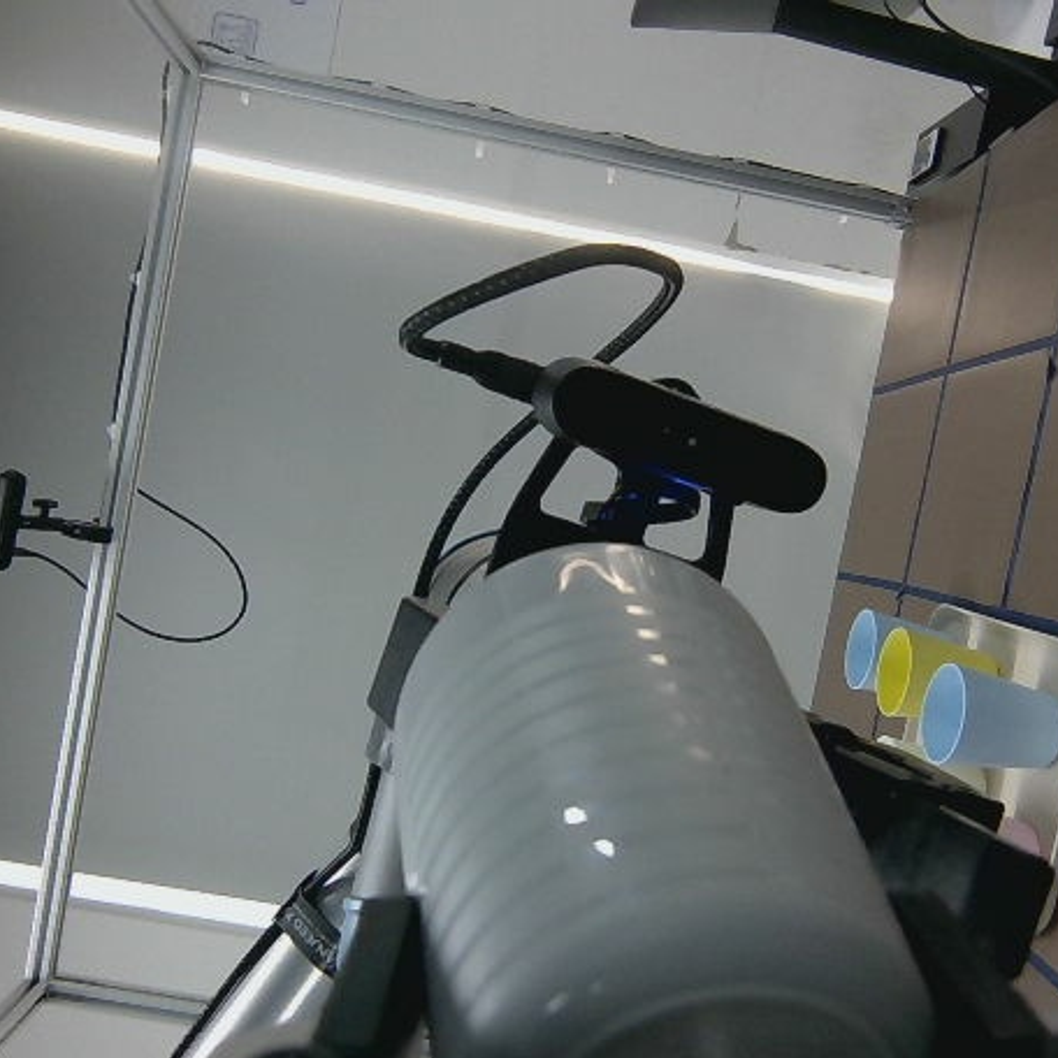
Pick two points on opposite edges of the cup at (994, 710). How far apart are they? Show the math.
Real span ≈ 6.3 cm
Edge pixels: (990, 764), (997, 678)
Apparent span = sqrt((997 - 990)^2 + (764 - 678)^2) = 86 px
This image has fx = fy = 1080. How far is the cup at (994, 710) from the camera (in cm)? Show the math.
Distance = focal length * real span / apparent span = 1080 * 6.3 / 86 = 79.1 cm
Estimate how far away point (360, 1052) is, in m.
0.115
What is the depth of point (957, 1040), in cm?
12.5
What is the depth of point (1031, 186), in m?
1.025
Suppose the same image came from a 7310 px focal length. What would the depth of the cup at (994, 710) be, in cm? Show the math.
Distance = focal length * real span / apparent span = 7310 * 6.3 / 86 = 535.5 cm
